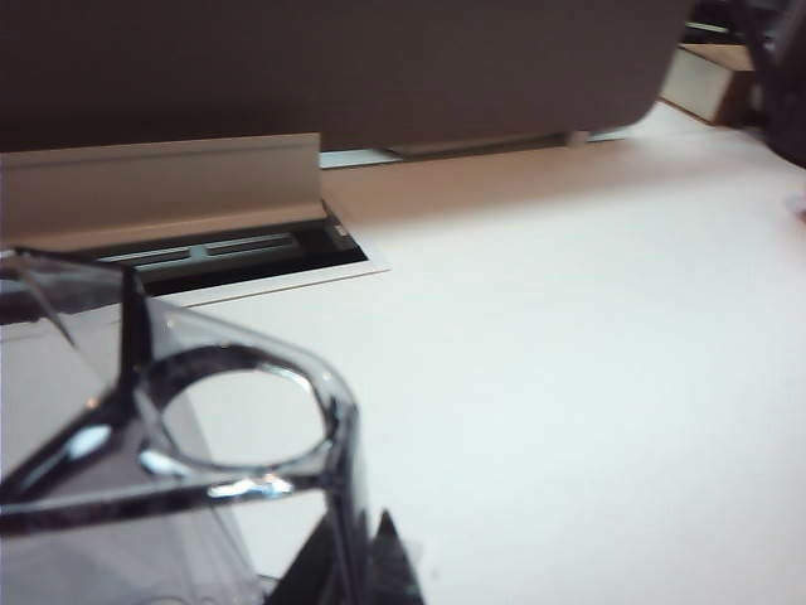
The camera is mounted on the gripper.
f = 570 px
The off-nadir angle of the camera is 53°.
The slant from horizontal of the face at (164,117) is 85°.
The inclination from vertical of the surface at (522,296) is 90°.
